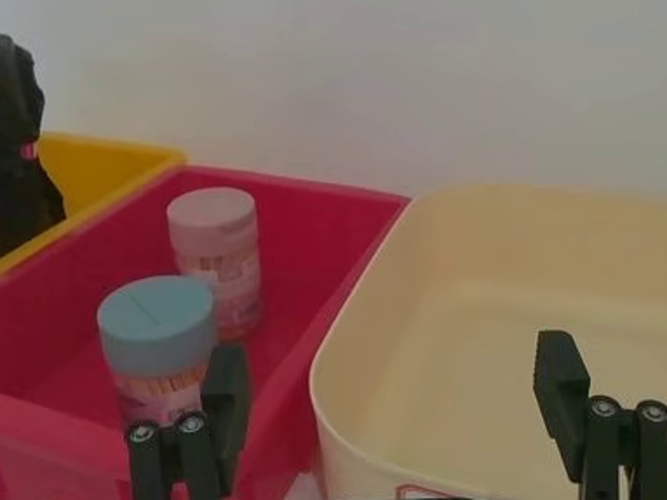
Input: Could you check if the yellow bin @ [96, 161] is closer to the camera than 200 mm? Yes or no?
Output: No
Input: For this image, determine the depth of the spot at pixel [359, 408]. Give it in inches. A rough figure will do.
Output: I'd estimate 13 in.
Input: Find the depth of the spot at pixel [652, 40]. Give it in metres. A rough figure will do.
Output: Estimated at 0.42 m.
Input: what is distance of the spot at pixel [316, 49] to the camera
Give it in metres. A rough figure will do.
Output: Roughly 0.50 m from the viewpoint.
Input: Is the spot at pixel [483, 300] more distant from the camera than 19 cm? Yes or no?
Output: Yes
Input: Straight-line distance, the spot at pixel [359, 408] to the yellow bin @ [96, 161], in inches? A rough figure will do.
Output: Somewhere around 12 in.
